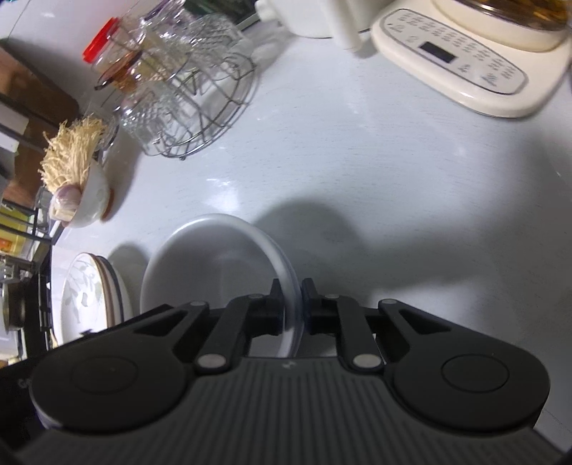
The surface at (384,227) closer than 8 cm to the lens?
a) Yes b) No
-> b
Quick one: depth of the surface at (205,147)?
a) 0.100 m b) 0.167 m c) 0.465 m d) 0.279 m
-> d
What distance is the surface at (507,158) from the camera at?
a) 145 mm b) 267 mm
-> a
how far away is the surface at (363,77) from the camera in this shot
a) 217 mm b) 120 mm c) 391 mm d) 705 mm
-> a
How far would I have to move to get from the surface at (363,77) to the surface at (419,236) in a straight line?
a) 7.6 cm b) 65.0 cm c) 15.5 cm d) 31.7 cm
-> c
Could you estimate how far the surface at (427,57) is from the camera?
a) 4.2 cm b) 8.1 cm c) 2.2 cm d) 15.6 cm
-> d
